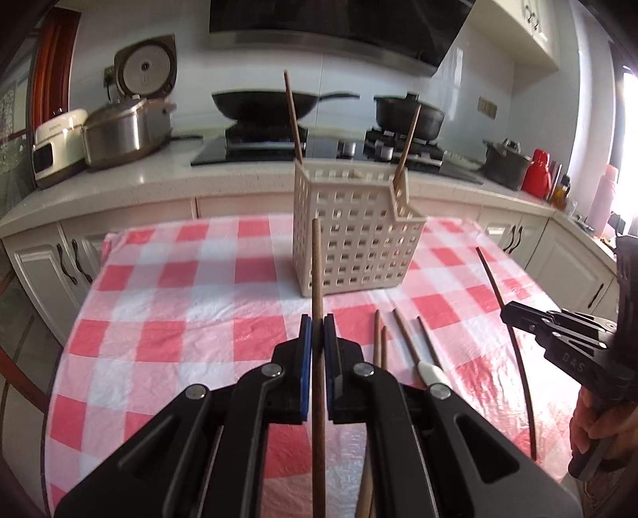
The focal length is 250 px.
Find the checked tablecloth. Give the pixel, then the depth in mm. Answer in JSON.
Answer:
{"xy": [168, 343], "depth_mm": 216}

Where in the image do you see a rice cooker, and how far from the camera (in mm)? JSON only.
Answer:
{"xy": [128, 132], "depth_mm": 433}

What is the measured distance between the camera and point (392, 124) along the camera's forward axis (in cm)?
64.7

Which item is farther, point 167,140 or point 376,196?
point 167,140

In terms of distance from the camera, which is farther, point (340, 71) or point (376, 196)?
point (340, 71)

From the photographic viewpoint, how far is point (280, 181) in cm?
41.2

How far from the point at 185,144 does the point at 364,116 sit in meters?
0.723

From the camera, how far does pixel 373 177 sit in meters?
0.303

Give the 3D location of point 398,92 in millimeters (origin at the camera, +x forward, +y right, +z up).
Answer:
(862, 357, 754)

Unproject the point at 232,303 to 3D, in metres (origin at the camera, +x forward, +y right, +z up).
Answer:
(0.276, -0.101, -0.048)

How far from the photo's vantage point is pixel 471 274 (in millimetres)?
374

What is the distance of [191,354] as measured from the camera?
8.33 inches

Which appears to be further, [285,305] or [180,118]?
[180,118]

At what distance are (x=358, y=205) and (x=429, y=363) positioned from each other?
18.2 cm

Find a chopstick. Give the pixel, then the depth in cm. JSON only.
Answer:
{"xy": [318, 279], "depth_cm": 14.8}

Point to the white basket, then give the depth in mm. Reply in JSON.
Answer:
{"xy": [355, 244], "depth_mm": 262}

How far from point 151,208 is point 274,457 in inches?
17.75

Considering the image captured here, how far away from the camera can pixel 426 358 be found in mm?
234

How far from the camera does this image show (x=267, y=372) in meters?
0.072

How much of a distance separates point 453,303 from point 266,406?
1.061 feet

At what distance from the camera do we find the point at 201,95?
0.703m
